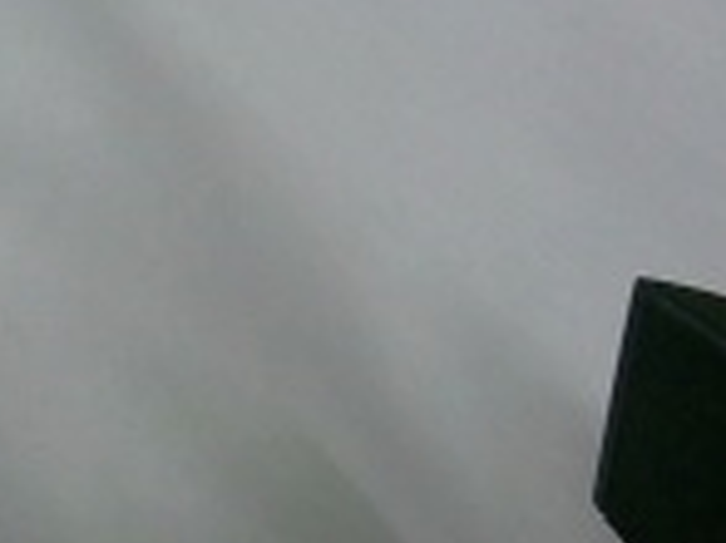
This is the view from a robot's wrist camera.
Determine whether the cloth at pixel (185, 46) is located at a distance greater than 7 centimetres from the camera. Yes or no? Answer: Yes
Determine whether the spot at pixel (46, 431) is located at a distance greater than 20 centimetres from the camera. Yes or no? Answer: No
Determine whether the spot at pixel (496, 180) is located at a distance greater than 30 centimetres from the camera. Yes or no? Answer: No
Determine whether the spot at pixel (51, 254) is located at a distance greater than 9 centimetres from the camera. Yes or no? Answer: Yes
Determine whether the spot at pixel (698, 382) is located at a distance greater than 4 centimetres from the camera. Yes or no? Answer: Yes
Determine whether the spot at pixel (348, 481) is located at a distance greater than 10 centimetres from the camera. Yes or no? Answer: Yes
